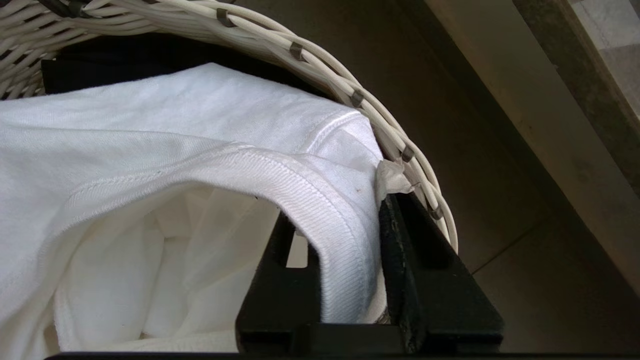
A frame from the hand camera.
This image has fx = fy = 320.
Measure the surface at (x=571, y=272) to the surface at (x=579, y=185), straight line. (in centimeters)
24.9 cm.
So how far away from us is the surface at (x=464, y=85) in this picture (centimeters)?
47.0 cm.
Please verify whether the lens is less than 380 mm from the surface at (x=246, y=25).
Yep.
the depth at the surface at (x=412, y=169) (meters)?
0.175 m.
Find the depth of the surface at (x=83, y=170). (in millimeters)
126 mm.
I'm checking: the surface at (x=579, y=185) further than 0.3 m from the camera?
Yep.
